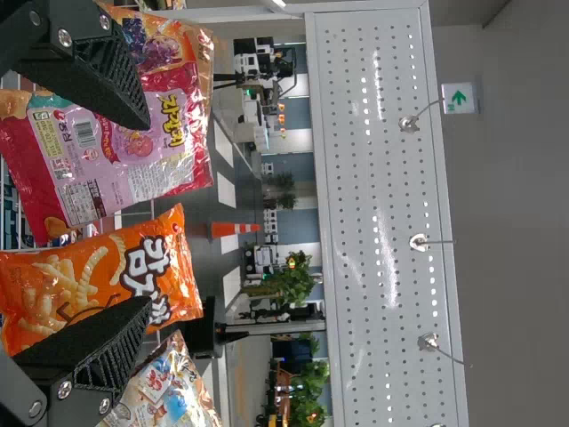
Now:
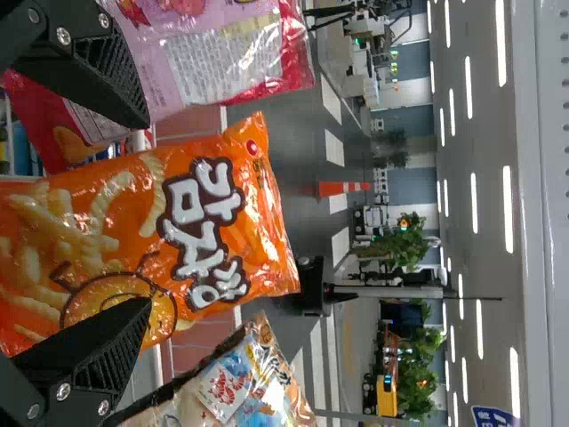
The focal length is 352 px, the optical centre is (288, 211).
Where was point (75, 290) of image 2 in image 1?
[70, 319]
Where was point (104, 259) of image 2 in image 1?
[88, 299]
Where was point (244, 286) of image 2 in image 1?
[168, 313]
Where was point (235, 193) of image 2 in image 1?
[165, 256]
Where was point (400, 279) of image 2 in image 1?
[288, 315]
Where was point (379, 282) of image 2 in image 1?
[268, 319]
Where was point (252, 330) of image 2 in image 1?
[172, 343]
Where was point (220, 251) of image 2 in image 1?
[156, 292]
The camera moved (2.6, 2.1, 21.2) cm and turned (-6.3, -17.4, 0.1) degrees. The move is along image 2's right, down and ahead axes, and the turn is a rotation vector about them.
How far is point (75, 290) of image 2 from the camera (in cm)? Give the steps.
In image 1: (70, 319)
Lens distortion: small
With the camera's turn undone = (70, 319) rotated by (6.3, 17.4, -0.1) degrees = (201, 268)
Disparity in x = 201 - 75 = 126 px
Pixels from centre = 201 - 288 = -87 px
Depth = (focal length * move right - pixels from centre * move ahead) / disparity = (352 * 2.6 - (-87) * 21.2) / 126 = (915.2 - (-1844.4)) / 126 = 2759.6 / 126 = 21.9 cm
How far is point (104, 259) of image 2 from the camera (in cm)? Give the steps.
In image 1: (88, 299)
Lens distortion: small
With the camera's turn undone = (88, 299) rotated by (6.3, 17.4, -0.1) degrees = (214, 252)
Disparity in x = 214 - 104 = 110 px
Pixels from centre = 214 - 288 = -74 px
Depth = (focal length * move right - pixels from centre * move ahead) / disparity = (352 * 2.6 - (-74) * 21.2) / 110 = (915.2 - (-1568.8)) / 110 = 2484 / 110 = 22.6 cm
